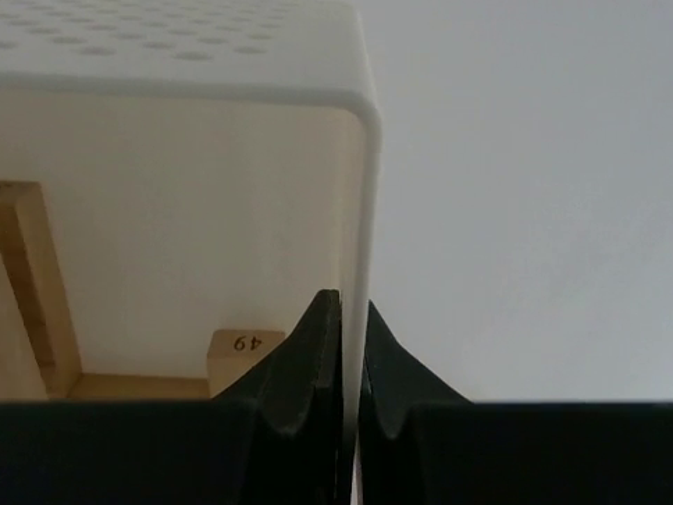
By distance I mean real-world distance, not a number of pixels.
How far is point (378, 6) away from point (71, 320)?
364mm

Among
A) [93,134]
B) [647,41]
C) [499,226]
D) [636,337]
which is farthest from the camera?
[636,337]

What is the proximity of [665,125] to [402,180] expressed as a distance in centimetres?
25.1

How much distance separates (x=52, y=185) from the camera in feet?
0.62

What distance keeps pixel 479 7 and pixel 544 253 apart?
272mm

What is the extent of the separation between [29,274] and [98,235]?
0.03 m

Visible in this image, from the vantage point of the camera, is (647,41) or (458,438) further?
(647,41)

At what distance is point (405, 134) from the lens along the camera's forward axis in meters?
0.52

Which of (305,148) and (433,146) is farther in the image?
(433,146)

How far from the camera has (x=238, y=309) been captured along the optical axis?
21.4 centimetres

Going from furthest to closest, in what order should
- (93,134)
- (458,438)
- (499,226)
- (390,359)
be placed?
1. (499,226)
2. (93,134)
3. (390,359)
4. (458,438)

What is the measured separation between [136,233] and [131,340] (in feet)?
0.16

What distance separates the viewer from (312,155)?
0.18m

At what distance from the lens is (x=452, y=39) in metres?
0.47

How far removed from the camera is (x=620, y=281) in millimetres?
601

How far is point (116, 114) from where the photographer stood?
0.18m

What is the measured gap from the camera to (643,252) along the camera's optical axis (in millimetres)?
575

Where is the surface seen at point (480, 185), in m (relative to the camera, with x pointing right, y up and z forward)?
(0.146, 0.068, 0.551)

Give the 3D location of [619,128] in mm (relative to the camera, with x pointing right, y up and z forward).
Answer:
(267, 117, 501)

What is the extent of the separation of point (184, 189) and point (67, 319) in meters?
0.07

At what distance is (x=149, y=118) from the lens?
0.583 ft

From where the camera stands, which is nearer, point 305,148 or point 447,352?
point 305,148

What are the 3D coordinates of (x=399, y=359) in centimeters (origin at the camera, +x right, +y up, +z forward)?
(1.1, -1.9, 9.7)
